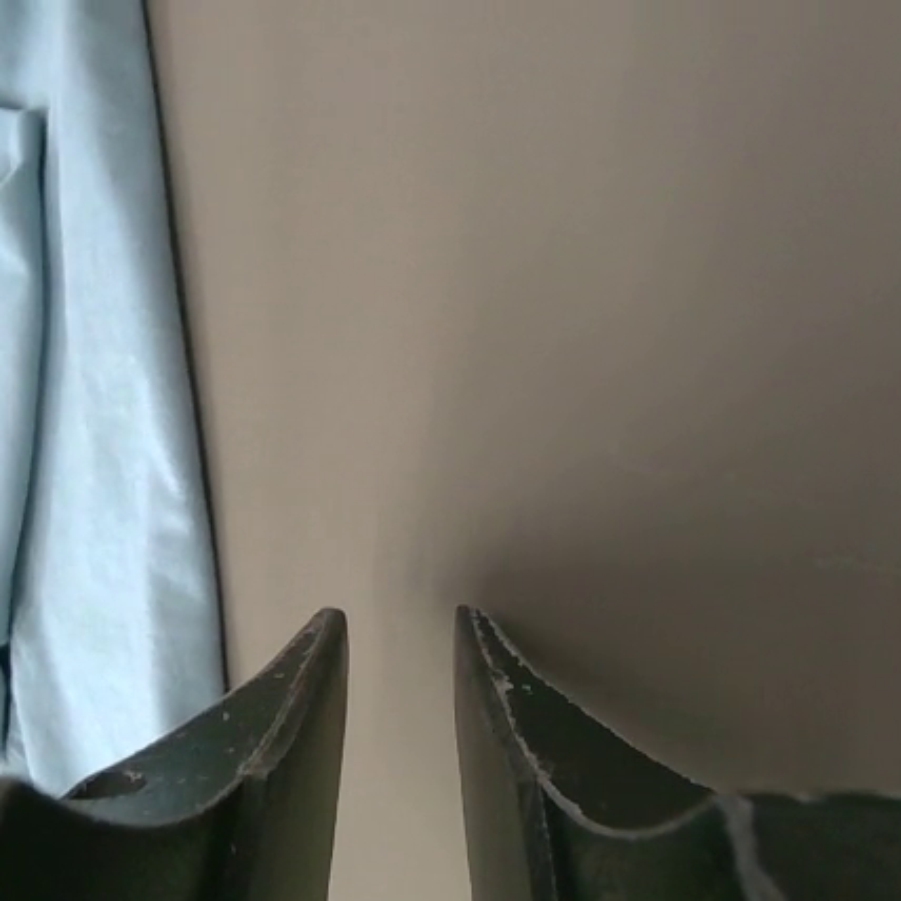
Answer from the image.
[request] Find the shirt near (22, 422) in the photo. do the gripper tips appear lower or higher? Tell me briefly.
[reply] In the photo, the gripper tips appear lower than the shirt near (22, 422).
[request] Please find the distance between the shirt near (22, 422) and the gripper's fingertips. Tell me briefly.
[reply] It's 15.4 cm.
